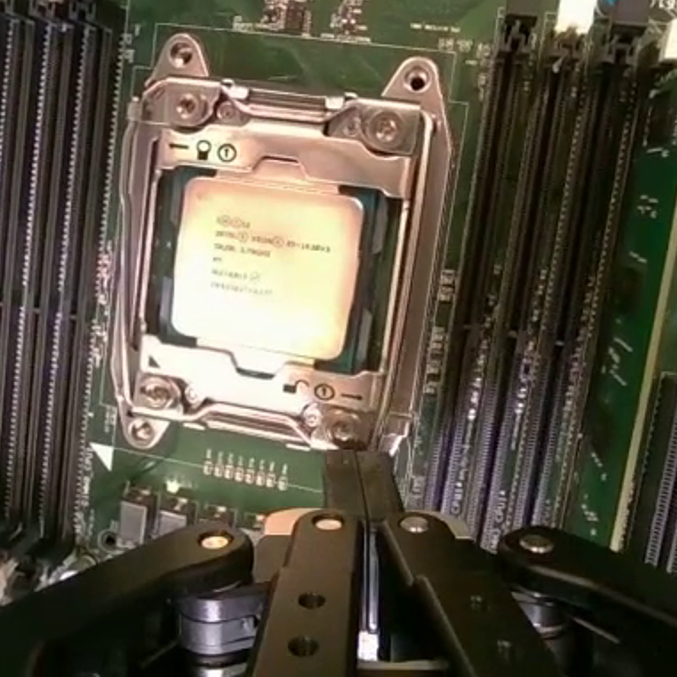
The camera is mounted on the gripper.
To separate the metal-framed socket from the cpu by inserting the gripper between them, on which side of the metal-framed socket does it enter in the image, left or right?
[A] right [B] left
A
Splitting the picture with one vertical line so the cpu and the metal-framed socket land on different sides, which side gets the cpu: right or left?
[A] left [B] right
B
